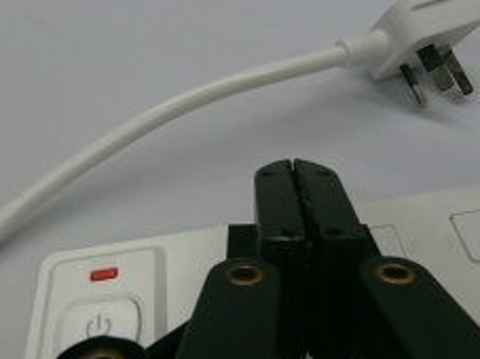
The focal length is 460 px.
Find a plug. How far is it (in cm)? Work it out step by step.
Location: (432, 17)
Edges: (395, 4), (453, 87)
Apparent size = sqrt((453 - 395)^2 + (87 - 4)^2) = 101 px
True size ≈ 3.6 cm
Depth = focal length * true size / apparent size = 460 * 3.6 / 101 = 16.4 cm
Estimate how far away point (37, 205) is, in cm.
14.9
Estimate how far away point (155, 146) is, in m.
0.17
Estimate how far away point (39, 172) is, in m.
0.17
